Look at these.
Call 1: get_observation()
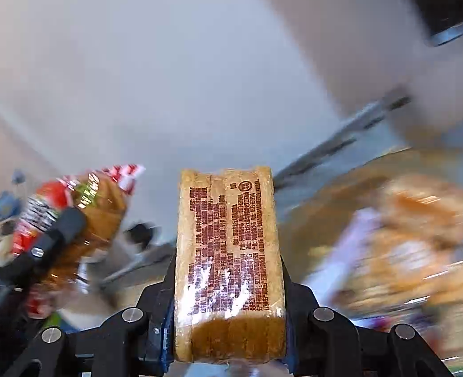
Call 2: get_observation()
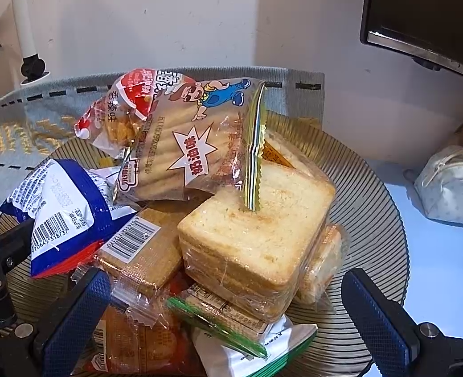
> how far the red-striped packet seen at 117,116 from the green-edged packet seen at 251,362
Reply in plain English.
Just about 6.8 inches.
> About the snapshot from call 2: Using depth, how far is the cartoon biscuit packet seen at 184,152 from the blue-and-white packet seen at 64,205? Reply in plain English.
Looks like 2.8 inches.
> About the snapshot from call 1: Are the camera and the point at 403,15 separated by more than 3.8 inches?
yep
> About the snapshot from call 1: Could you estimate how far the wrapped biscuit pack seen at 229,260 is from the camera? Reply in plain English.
3.3 inches, roughly.
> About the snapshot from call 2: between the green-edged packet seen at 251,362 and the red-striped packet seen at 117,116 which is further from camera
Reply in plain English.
The red-striped packet sits farther back.
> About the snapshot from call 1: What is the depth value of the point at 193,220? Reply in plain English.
Roughly 3.7 inches.
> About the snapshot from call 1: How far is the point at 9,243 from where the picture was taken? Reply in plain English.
Around 15.2 inches.
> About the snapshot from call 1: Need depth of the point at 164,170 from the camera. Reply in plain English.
14.5 inches.
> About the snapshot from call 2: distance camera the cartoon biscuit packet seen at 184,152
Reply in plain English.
Approximately 5.3 inches.
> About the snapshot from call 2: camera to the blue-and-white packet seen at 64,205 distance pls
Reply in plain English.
Somewhere near 4.9 inches.
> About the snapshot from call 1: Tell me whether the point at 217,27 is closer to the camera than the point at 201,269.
nope
